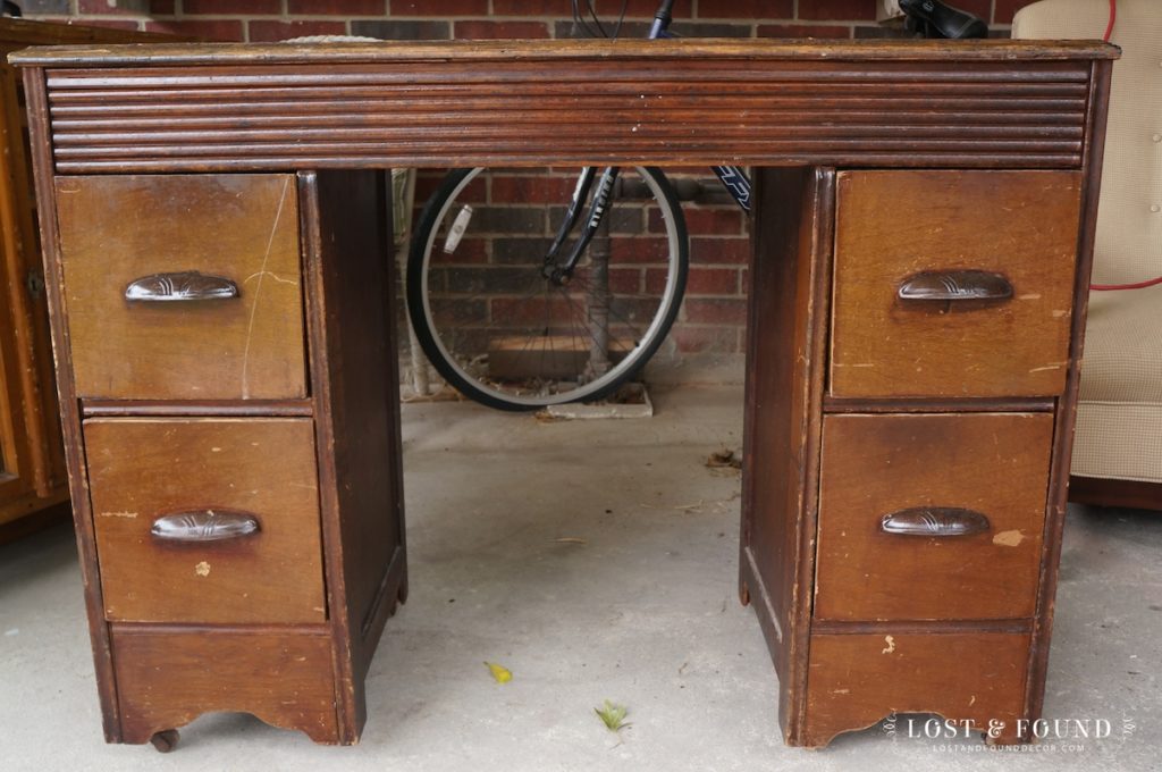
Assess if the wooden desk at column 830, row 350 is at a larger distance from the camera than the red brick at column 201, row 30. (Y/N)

N.

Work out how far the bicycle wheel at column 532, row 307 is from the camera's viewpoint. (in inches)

The camera is 136 in from the bicycle wheel at column 532, row 307.

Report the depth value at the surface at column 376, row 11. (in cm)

The depth is 316 cm.

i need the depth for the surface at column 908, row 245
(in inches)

Close to 64 in.

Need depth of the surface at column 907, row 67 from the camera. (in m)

Approximately 1.57 m.

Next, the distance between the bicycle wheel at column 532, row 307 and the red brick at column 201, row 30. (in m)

Roughly 0.95 m.

